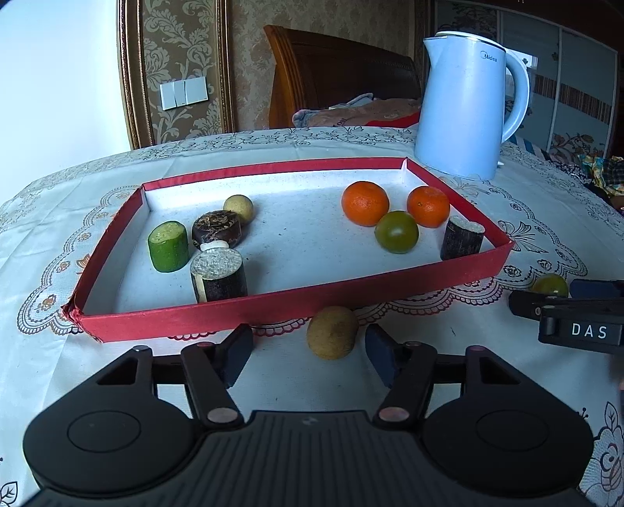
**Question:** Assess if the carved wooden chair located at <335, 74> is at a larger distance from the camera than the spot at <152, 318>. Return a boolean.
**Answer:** true

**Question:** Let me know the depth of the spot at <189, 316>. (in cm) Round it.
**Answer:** 15 cm

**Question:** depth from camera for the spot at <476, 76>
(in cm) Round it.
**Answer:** 31 cm

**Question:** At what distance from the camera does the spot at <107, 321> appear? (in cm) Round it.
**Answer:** 14 cm

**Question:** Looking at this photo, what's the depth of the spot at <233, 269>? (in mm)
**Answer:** 163 mm

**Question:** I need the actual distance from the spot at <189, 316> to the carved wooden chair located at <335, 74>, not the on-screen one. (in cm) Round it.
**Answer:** 148 cm

